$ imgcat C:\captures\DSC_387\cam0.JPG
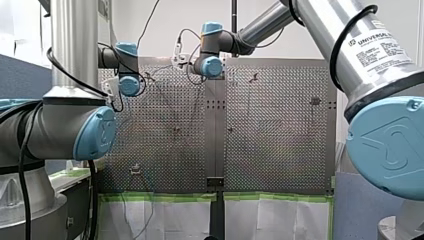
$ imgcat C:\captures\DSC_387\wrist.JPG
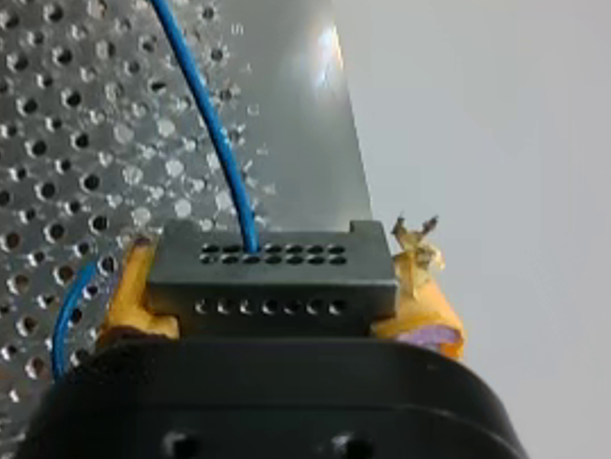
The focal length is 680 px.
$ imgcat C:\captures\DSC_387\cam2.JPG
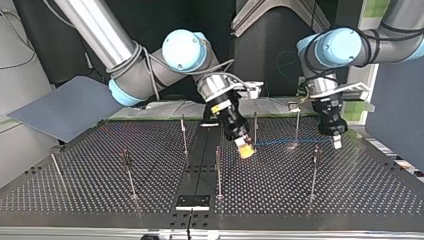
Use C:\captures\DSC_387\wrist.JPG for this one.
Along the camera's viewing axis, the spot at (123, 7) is 330 millimetres out.
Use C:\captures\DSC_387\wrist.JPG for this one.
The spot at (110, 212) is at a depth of 326 millimetres.
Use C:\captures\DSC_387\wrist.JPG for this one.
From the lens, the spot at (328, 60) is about 356 millimetres away.
